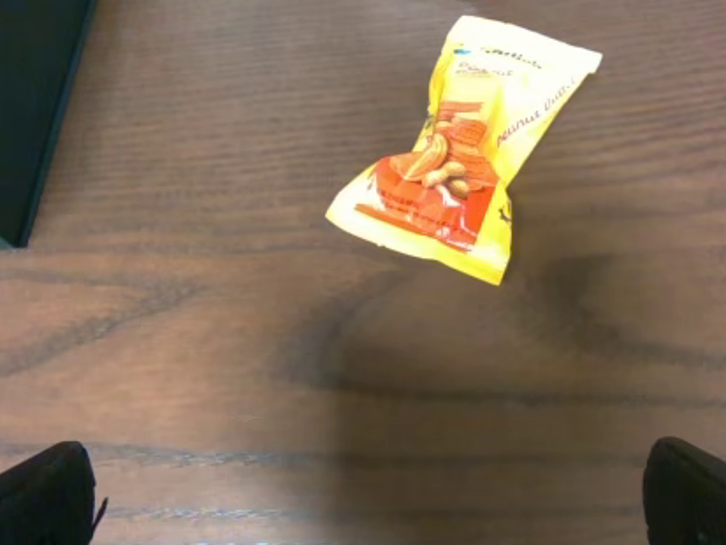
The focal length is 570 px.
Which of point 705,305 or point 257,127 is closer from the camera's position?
point 705,305

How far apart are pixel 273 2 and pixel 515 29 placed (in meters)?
0.119

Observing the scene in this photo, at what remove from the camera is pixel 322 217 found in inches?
9.11

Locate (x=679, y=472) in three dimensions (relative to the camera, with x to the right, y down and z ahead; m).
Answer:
(0.047, 0.029, 0.083)

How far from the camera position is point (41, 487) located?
83mm

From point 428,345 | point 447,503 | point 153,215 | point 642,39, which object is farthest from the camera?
point 642,39

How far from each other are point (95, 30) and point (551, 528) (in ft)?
0.965

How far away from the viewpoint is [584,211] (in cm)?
22.8

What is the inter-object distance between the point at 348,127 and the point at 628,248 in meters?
0.125

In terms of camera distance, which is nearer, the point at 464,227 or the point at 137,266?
the point at 464,227

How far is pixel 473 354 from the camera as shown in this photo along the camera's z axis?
207 millimetres

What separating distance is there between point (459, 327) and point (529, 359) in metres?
0.027

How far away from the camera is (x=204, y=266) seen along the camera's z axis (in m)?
0.225

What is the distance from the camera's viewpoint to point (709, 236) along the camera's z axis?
221 millimetres

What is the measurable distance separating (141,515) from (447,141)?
165mm

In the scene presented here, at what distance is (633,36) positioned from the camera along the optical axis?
263mm

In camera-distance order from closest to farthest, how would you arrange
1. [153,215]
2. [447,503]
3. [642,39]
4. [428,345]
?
[447,503] → [428,345] → [153,215] → [642,39]

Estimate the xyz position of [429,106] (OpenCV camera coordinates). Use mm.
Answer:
(29, -72, 248)

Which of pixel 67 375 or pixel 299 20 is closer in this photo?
pixel 67 375

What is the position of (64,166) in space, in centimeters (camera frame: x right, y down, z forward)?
(-13.0, -4.6, 24.7)

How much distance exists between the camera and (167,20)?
10.97 inches

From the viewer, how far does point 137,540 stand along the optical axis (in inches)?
7.35

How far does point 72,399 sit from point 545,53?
228 mm
